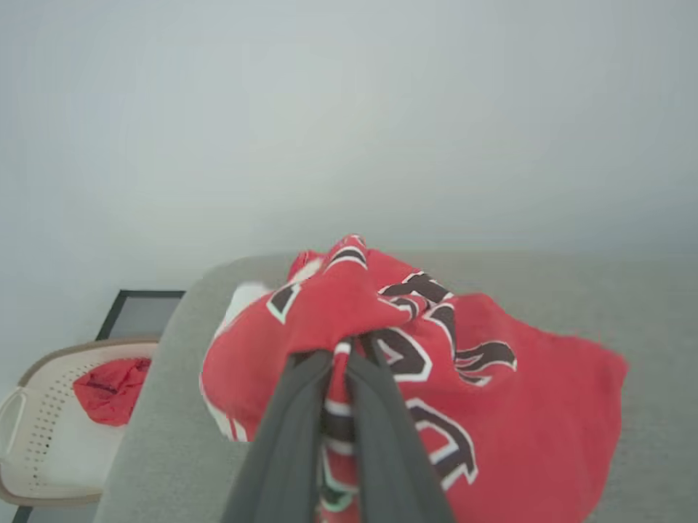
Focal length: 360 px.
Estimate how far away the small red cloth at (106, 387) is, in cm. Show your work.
Physical size ≈ 10.3 cm
Edge pixels: (94, 421), (116, 360)
Size in pixels = √((116 - 94)² + (421 - 360)²) = 65 px
Depth = focal length · physical size / size in pixels = 360 · 10.3 / 65 = 57.0 cm
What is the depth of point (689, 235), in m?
0.511
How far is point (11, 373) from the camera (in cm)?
59.0
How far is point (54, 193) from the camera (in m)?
0.555
